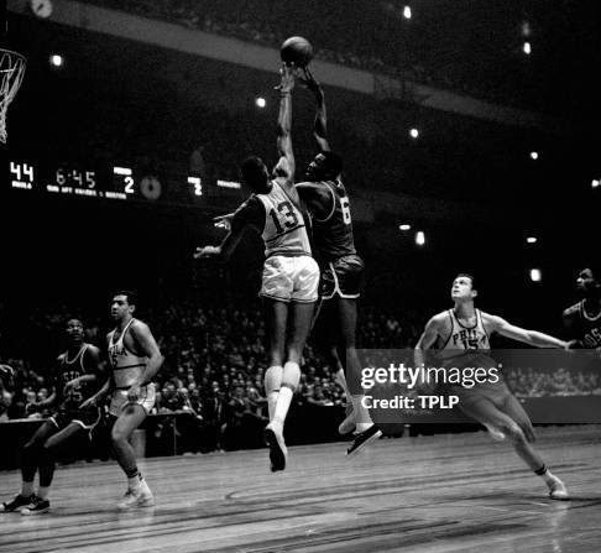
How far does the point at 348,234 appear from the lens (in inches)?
288

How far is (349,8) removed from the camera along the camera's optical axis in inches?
1234

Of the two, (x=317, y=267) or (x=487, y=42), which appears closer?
(x=317, y=267)

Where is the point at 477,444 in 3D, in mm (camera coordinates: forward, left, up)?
(17814, -3393, -3217)

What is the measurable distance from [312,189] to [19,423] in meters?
9.29

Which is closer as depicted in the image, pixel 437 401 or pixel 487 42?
pixel 437 401

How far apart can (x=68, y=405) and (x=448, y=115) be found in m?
25.8

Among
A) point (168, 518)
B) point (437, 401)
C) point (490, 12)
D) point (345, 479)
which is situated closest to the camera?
point (168, 518)

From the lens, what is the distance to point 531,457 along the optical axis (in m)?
8.64

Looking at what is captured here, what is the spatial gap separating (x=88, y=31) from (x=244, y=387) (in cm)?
1084

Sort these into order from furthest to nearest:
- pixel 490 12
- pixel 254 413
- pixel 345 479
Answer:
pixel 490 12 → pixel 254 413 → pixel 345 479

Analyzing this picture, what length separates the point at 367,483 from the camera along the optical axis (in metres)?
10.8

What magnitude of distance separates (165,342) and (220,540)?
16050 mm

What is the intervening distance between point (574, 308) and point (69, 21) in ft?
56.0

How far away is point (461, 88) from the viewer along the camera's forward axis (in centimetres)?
3266

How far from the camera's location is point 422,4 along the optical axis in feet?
106

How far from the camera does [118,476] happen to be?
41.9 ft

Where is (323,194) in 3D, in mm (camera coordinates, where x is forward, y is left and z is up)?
(7064, -174, 623)

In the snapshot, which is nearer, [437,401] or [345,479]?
[345,479]

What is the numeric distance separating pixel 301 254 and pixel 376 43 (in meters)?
27.1

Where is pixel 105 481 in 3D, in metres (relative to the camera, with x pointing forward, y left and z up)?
(12.10, 2.56, -2.69)

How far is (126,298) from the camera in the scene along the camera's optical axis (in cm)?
941

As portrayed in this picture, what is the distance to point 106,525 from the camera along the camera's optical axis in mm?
7666
